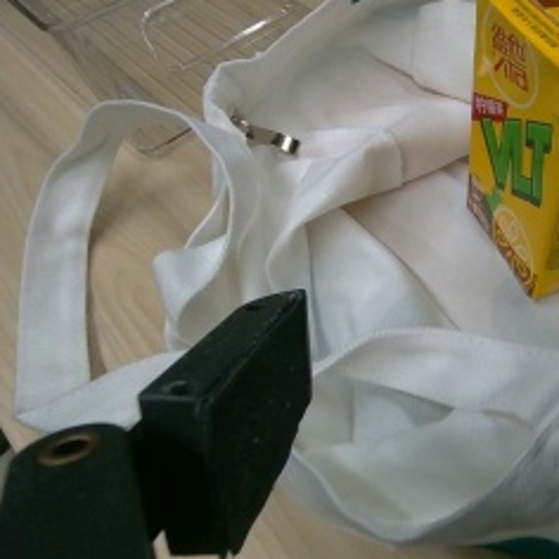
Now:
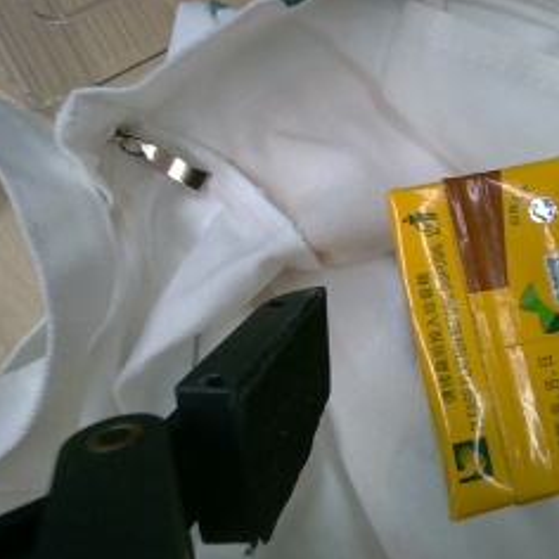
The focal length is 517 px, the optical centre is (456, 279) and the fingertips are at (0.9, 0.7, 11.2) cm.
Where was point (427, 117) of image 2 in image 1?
[451, 76]
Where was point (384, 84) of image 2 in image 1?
[413, 69]
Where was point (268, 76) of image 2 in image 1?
[327, 82]
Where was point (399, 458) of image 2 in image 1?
[498, 309]
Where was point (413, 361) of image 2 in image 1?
[485, 236]
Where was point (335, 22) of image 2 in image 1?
[369, 38]
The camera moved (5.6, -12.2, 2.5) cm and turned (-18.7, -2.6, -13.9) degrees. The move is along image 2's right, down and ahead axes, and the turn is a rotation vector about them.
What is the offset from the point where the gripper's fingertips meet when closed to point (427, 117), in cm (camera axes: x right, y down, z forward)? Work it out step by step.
Match in image 1: (451, 76)
Lens distortion: small
With the camera's turn undone = (451, 76) rotated by (18.7, 2.6, 13.9) degrees = (559, -147)
Parallax in y = -147 − 117 = -264 px
Pixels from centre = -147 − 279 = -426 px
Depth = (focal length × move down − pixels from centre × move ahead) ÷ parallax = (517 × (-12.2) − (-426) × 2.5) ÷ (-264) = (-6307.4 − (-1065)) ÷ (-264) = -5242.4 ÷ (-264) = 19.9 cm
Right of the camera = (x − centre x) × depth ÷ focal length = (427 − 456) × 19.9 ÷ 517 = -1.1 cm
Down from the camera = (y − centre y) × depth ÷ focal length = (117 − 279) × 19.9 ÷ 517 = -6.2 cm
Offset = (right, down, depth) − fingertips = (-1.1, -6.2, 19.9) − (0.9, 0.7, 11.2) = (-2.0, -6.9, 8.7) cm
Between the fingers? no
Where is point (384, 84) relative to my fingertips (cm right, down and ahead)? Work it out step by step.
Match in image 1: (413, 69)
Lens distortion: small
With the camera's turn undone = (413, 69) rotated by (18.7, 2.6, 13.9) degrees = (516, -168)
Parallax in y = -168 − 84 = -252 px
Pixels from centre = -168 − 279 = -447 px
Depth = (focal length × move down − pixels from centre × move ahead) ÷ parallax = (517 × (-12.2) − (-447) × 2.5) ÷ (-252) = (-6307.4 − (-1117.5)) ÷ (-252) = -5189.9 ÷ (-252) = 20.6 cm
Right of the camera = (x − centre x) × depth ÷ focal length = (384 − 456) × 20.6 ÷ 517 = -2.9 cm
Down from the camera = (y − centre y) × depth ÷ focal length = (84 − 279) × 20.6 ÷ 517 = -7.8 cm
Offset = (right, down, depth) − fingertips = (-2.9, -7.8, 20.6) − (0.9, 0.7, 11.2) = (-3.8, -8.5, 9.4) cm
Between the fingers? no
